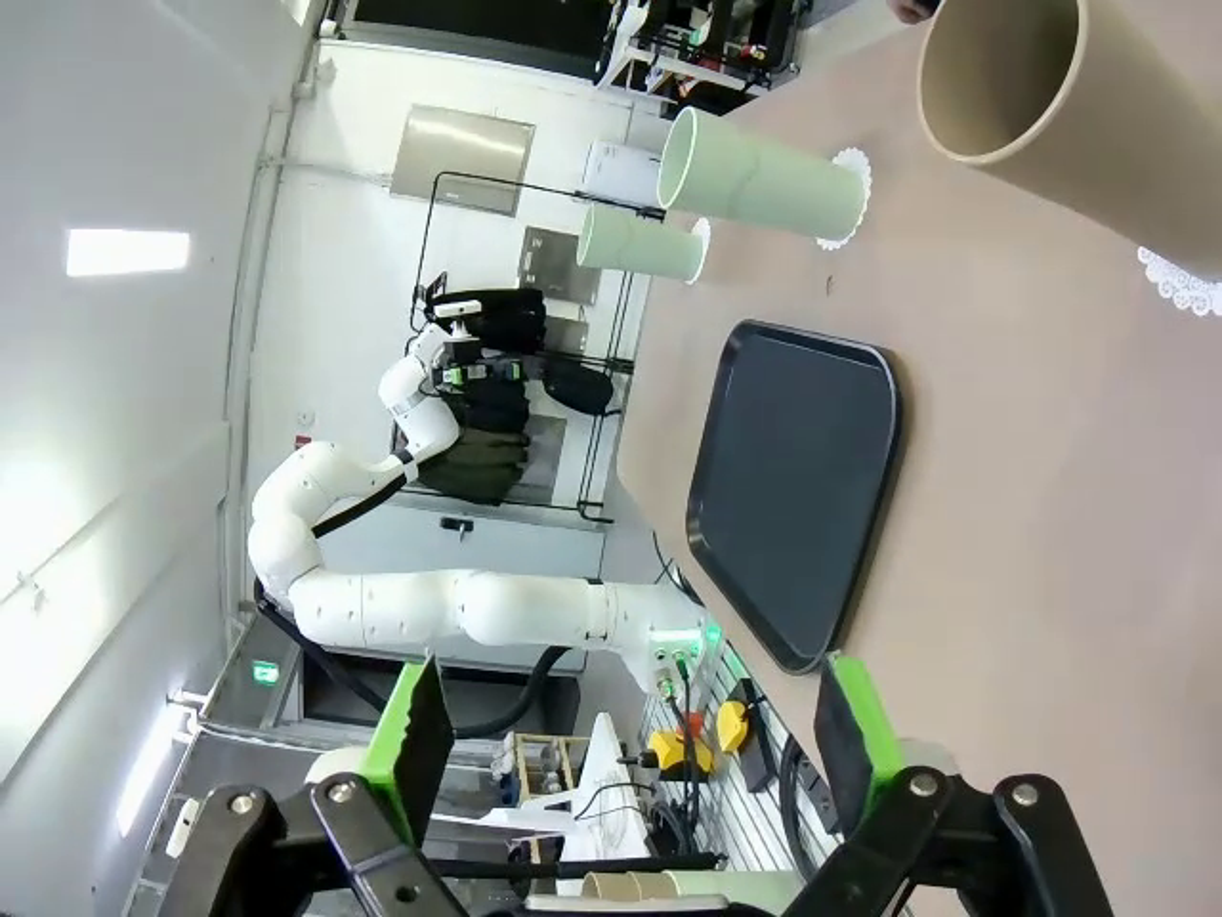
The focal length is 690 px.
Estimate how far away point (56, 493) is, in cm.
195.8
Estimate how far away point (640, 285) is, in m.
4.408
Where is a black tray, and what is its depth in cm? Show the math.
Position in the image: (795, 467)
Endpoints: (757, 636), (825, 336)
Apparent size = sqrt((825 - 757)^2 + (636 - 336)^2) = 308 px
Actual size: about 26.7 cm
Depth = focal length * actual size / apparent size = 690 * 26.7 / 308 = 59.8 cm
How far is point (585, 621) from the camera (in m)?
1.028
